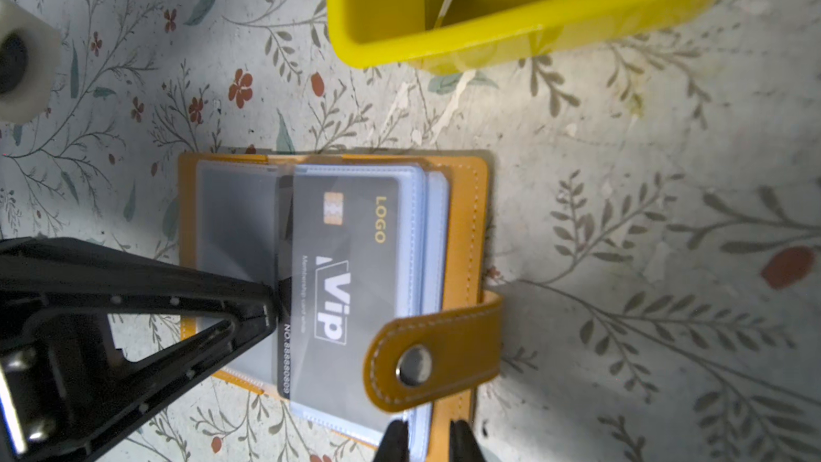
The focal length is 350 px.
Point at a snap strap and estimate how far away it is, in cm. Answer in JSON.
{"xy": [434, 356], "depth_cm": 8.4}
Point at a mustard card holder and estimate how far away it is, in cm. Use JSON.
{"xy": [468, 236], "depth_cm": 11.3}
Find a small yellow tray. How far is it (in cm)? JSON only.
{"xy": [489, 29], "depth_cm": 7.1}
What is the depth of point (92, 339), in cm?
12.5
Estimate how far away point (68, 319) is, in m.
0.11
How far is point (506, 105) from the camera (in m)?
0.11
